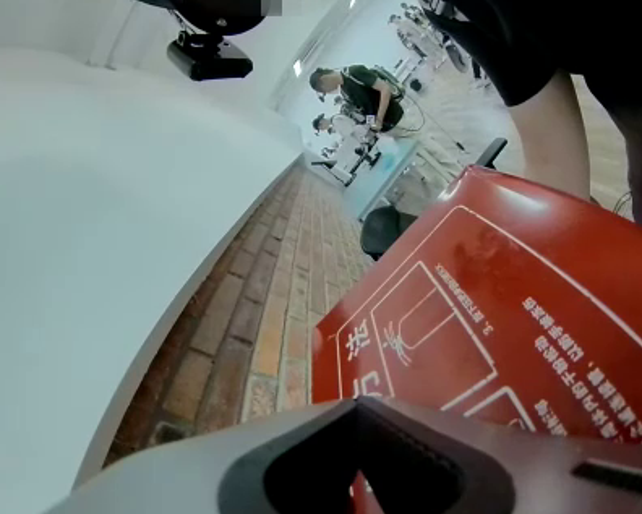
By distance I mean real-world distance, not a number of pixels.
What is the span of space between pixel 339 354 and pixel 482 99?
352.9 cm

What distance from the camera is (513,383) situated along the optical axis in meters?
0.061

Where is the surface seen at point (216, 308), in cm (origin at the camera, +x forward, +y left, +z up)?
(47.7, 21.5, -10.3)

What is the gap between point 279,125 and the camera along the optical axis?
2900 millimetres

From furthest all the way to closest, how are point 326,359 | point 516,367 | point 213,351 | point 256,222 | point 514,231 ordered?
1. point 256,222
2. point 213,351
3. point 326,359
4. point 514,231
5. point 516,367

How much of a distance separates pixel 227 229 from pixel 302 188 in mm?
1438

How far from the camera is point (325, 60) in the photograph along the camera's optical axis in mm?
3136

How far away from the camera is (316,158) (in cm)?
311.7

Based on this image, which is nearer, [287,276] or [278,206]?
[287,276]

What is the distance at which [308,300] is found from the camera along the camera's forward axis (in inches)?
26.94

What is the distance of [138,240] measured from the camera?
0.311m

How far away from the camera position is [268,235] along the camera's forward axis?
2.873ft

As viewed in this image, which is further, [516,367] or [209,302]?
[209,302]

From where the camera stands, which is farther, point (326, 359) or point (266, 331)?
point (266, 331)

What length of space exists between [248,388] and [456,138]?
312.3cm

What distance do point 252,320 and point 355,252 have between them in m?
0.888

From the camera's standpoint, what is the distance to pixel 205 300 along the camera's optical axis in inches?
18.75

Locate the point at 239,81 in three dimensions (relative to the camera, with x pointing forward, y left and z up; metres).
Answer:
(2.703, 1.070, 2.202)

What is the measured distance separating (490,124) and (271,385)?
297.7 cm

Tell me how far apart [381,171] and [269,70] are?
2050 mm

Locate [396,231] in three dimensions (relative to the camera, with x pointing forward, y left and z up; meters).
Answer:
(1.074, -0.343, 0.123)

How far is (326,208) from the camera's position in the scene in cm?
178.9

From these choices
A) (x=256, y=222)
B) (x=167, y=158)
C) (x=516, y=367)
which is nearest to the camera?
(x=516, y=367)
